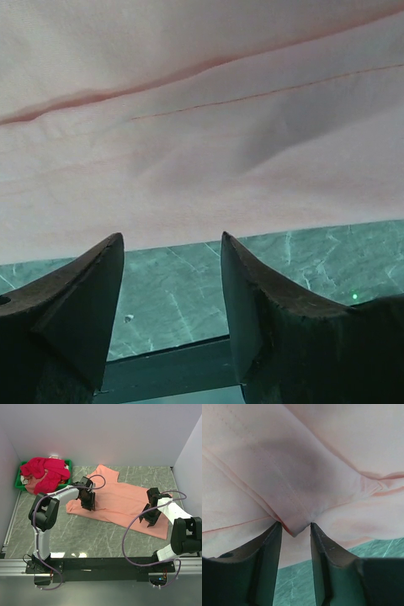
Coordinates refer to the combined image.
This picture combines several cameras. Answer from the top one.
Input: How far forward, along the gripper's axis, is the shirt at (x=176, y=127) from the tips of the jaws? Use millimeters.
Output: 44 mm.
